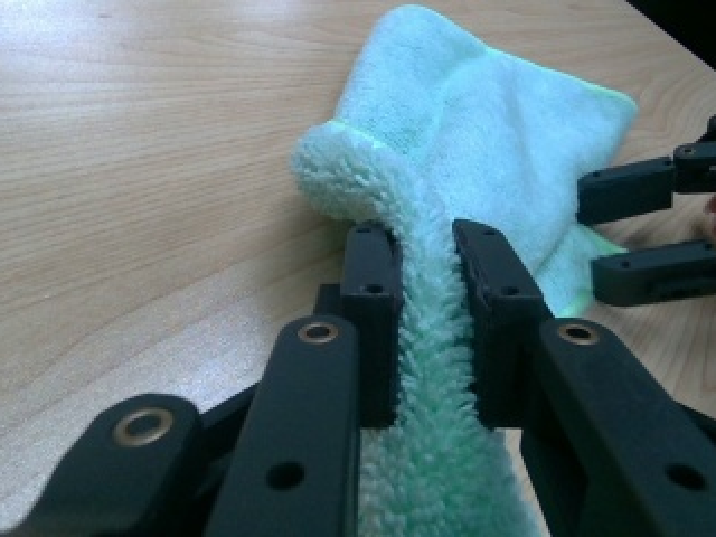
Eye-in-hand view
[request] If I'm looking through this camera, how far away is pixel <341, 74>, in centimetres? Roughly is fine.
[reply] 22 cm.
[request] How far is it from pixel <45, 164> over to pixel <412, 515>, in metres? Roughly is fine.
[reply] 0.14 m.
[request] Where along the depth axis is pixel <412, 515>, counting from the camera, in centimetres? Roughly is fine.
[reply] 8 cm.
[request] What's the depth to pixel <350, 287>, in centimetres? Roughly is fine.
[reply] 8 cm.
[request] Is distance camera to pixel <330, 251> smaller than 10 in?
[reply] Yes.
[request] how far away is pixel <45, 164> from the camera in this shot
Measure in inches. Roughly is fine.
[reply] 6 in.
